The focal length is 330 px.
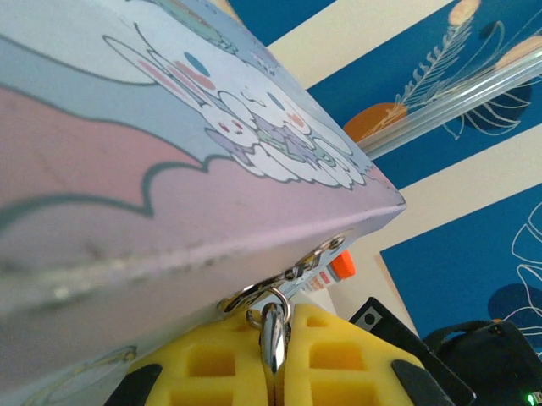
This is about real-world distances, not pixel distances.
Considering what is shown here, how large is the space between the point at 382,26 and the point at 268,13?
0.186m

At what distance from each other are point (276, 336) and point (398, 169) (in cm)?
78.2

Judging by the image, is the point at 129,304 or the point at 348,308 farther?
the point at 348,308

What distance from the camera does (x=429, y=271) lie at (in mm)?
690

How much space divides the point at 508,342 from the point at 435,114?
2.043 ft

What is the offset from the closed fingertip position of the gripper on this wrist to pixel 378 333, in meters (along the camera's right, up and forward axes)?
(0.060, -0.041, 0.099)

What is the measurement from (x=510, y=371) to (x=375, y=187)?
17.1 centimetres

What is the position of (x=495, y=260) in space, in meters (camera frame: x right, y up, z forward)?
(0.439, -0.115, 0.645)

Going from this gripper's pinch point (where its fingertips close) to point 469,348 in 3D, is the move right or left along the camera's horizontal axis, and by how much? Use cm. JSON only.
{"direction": "right", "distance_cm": 13.5}

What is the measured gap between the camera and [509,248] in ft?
2.106

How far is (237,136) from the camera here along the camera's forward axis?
3.08 inches

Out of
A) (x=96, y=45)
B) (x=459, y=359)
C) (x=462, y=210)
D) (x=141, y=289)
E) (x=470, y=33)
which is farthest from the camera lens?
(x=462, y=210)

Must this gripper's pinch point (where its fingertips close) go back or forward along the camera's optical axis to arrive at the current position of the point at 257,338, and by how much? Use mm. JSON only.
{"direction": "back", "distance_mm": 20}

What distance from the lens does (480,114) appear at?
2.423ft

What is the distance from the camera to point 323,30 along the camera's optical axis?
0.478 m

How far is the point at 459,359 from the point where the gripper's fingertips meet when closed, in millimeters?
195

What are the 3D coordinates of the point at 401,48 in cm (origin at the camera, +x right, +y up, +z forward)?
(21.7, 25.6, 55.0)

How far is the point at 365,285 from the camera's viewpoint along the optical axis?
73.7 cm

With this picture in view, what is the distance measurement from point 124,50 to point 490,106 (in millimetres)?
862

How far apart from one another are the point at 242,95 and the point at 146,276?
7.3cm

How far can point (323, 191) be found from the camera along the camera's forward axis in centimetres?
9.3

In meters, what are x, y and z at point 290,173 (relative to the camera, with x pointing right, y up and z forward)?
(0.005, 0.007, 0.085)

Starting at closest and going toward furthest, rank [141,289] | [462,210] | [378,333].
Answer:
[141,289] < [378,333] < [462,210]

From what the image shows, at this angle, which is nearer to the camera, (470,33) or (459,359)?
(459,359)

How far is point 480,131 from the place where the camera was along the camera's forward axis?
28.69 inches

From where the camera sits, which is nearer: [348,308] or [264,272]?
[264,272]

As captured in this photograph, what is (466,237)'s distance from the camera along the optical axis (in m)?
0.680
